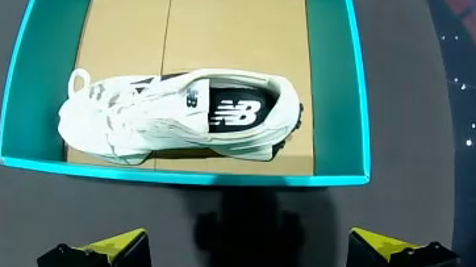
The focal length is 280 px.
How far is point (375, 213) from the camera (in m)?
0.37
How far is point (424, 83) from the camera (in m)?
0.41
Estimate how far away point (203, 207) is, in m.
0.35
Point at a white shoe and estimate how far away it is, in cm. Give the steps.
Pixel: (179, 111)
Opposite edges: (180, 74), (181, 149)
Size in the image = sqrt((181 - 180)**2 + (149 - 74)**2) = 75 px
Real size ~ 7.4 cm
Depth = focal length * real size / size in the image = 280 * 7.4 / 75 = 27.6 cm
